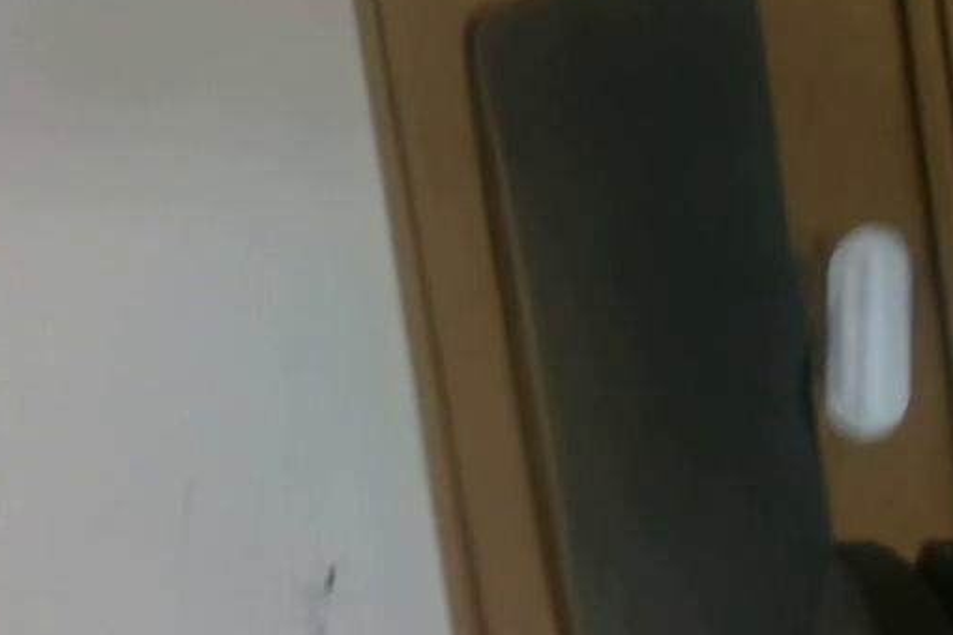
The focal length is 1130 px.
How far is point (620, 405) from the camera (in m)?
0.27
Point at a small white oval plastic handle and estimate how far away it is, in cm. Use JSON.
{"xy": [869, 278], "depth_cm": 22.8}
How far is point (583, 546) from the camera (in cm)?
28.3
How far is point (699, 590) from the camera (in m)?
0.26
